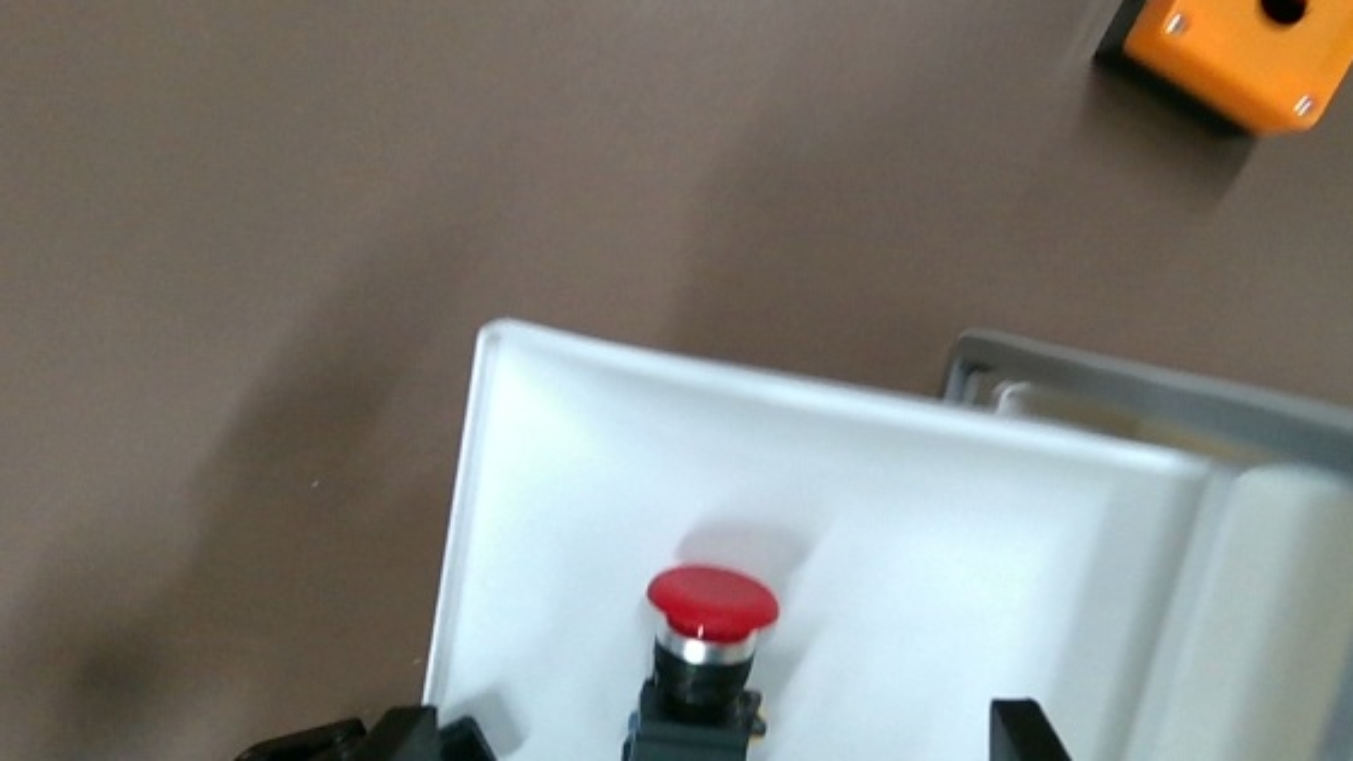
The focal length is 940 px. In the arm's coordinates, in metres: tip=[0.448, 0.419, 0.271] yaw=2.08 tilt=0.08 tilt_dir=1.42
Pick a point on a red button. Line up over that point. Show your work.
Red button: pixel (709, 603)
Going straight down, the gripper lands at: (712, 535)
Gap right in the picture ~ -0.001 m
Gap up in the picture ~ -0.013 m
Picture right, in the arm's axes = (cos(yaw), sin(yaw)) = (cos(2.08), sin(2.08)) = (-0.487, 0.873)
Picture up, in the arm's axes = (-sin(yaw), cos(yaw)) = (-0.873, -0.487)
Move = gap right * picture right + gap up * picture up = -0.001 * (-0.487, 0.873) + (-0.013) * (-0.873, -0.487) = (0.012, 0.005) m
Goal = tip + move = (0.448, 0.419) + (0.012, 0.005) = (0.460, 0.424) m
Length of the move = sqrt(0.012**2 + 0.005**2) = 0.013 m
Lined up before moving (within 0.02 m)? 0.013 < 0.02, so yes
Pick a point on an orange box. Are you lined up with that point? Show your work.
Orange box: pixel (1248, 13)
Going straight down, the gripper lands at: (712, 535)
Gap right in the picture ~ 0.216 m
Gap up in the picture ~ 0.167 m
Picture right, in the arm's axes = (cos(yaw), sin(yaw)) = (cos(2.08), sin(2.08)) = (-0.487, 0.873)
Picture up, in the arm's axes = (-sin(yaw), cos(yaw)) = (-0.873, -0.487)
Move = gap right * picture right + gap up * picture up = 0.216 * (-0.487, 0.873) + 0.167 * (-0.873, -0.487) = (-0.251, 0.107) m
Goal = tip + move = (0.448, 0.419) + (-0.251, 0.107) = (0.197, 0.526) m
Length of the move = sqrt((-0.251)**2 + 0.107**2) = 0.273 m
Lined up (within 0.02 m)? 0.273 >= 0.02, so no
